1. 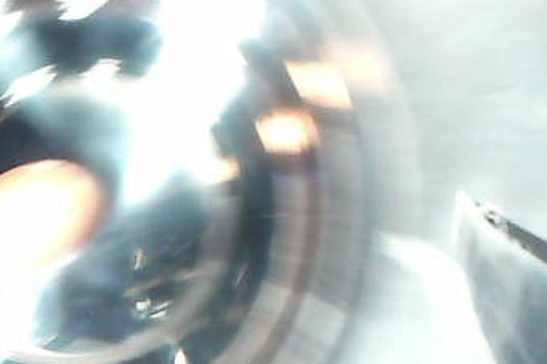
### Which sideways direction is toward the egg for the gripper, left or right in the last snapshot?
Left.

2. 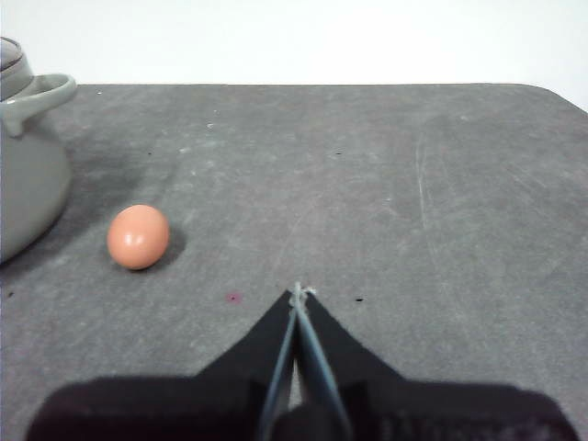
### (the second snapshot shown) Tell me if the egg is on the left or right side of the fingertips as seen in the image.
Left.

